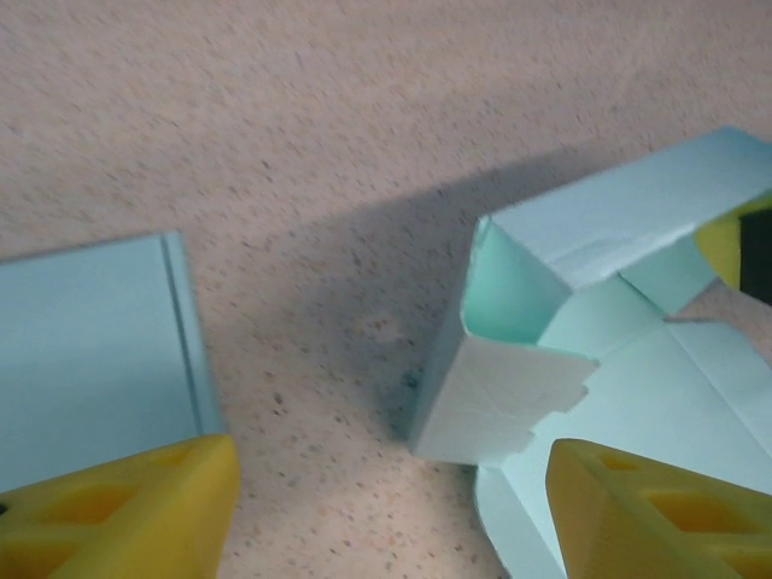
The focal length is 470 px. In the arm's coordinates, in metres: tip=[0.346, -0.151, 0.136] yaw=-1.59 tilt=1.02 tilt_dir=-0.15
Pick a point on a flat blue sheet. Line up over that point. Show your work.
Flat blue sheet: at (85, 350)
Where the gripper would land: (337, 515)
Error right in the picture ≈ -0.101 m
Error up in the picture ≈ 0.049 m
Picture right, in the arm's axes = (cos(yaw), sin(yaw)) = (cos(-1.59), sin(-1.59)) = (-0.019, -1.000)
Picture up, in the arm's axes = (-sin(yaw), cos(yaw)) = (1.000, -0.019)
Move = error right × picture right + error up × picture up = -0.101 × (-0.019, -1.000) + 0.049 × (1.000, -0.019) = (0.051, 0.100) m
New position = tip + move = (0.346, -0.151) + (0.051, 0.100) = (0.397, -0.051) m
Distance to move = √(0.051² + 0.100²) = 0.112 m
Lined up to begin with (within 0.02 m)? 0.112 ≥ 0.02, so no
